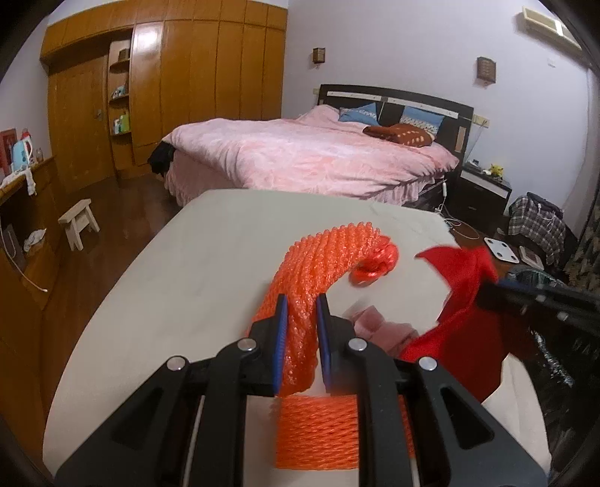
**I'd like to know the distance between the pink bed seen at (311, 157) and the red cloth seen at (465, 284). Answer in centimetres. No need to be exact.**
Best guess: 70 centimetres.

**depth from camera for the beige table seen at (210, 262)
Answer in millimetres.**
It's about 308 millimetres away.

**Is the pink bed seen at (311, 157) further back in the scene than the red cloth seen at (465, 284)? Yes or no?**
yes

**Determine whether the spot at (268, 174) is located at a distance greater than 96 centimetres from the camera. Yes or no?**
no

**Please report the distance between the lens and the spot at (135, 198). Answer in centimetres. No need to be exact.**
Roughly 179 centimetres from the viewpoint.

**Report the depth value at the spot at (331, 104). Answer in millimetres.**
About 2526 millimetres from the camera.

